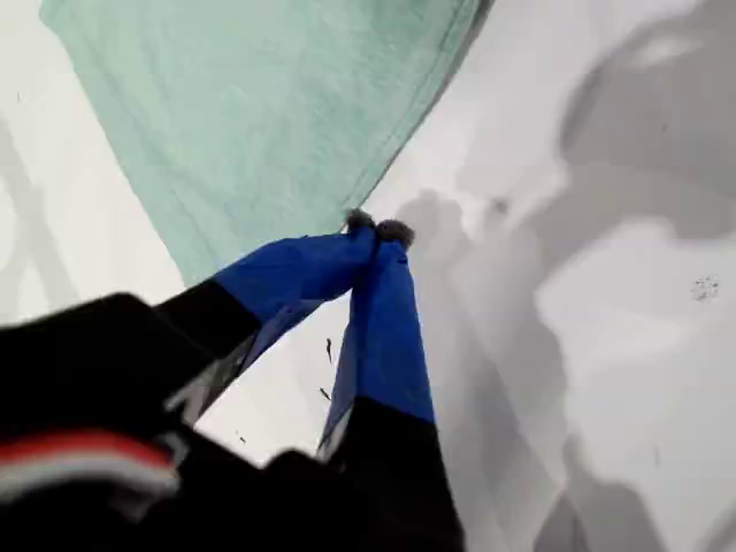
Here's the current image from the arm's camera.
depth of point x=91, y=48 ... 29.5 cm.
